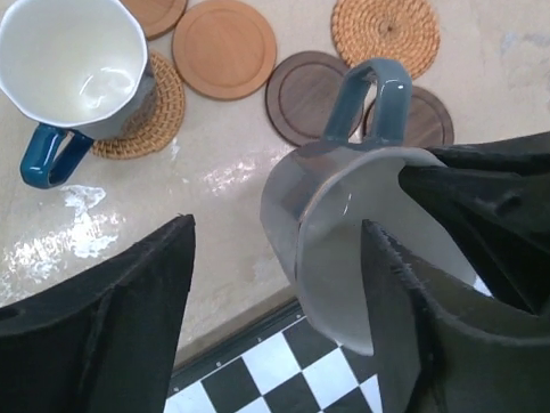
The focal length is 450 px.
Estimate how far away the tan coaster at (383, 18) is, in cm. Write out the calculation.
Physical size: about 10.7 cm
Edge pixels: (332, 13), (438, 34)
Apparent size = sqrt((438 - 332)^2 + (34 - 13)^2) = 108 px
Distance = focal length * physical size / apparent size = 450 * 10.7 / 108 = 44.6 cm
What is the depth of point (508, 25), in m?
0.454
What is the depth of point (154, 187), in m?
0.366
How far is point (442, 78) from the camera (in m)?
0.431
